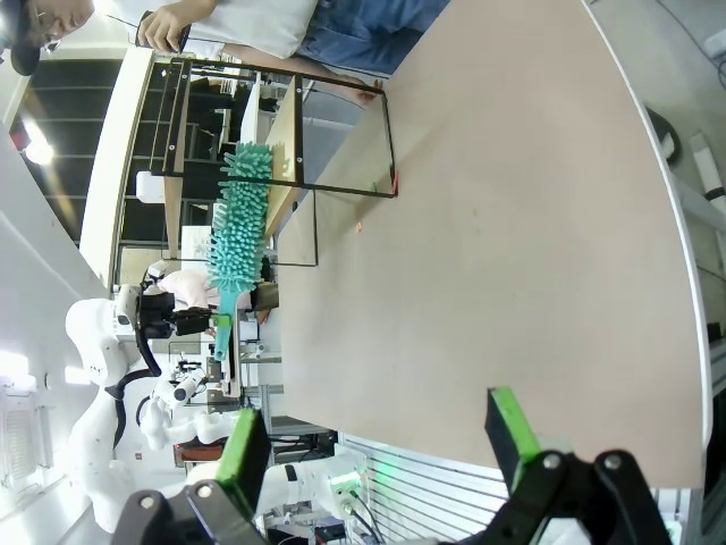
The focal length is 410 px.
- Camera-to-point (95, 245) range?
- ~489.3 cm
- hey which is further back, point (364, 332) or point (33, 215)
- point (33, 215)
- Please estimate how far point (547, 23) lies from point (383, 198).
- ~36.3 cm
